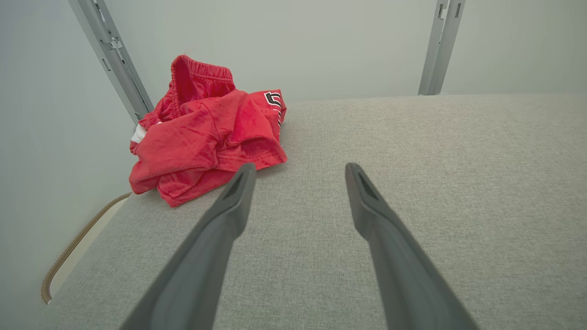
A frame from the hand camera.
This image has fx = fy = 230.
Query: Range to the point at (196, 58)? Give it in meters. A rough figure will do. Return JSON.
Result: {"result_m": 0.73}
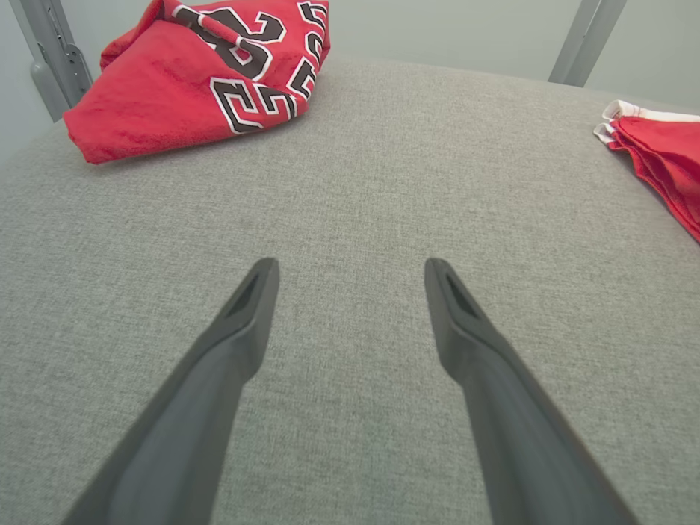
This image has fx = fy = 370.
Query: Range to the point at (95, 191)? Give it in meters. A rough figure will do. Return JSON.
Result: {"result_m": 0.21}
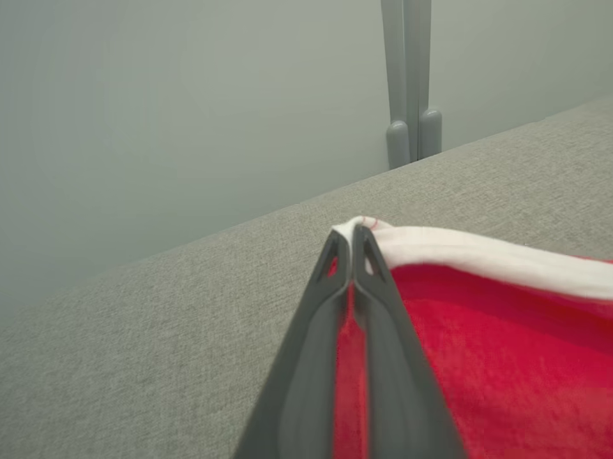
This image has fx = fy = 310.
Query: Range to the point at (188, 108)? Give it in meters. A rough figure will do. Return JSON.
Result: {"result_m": 0.42}
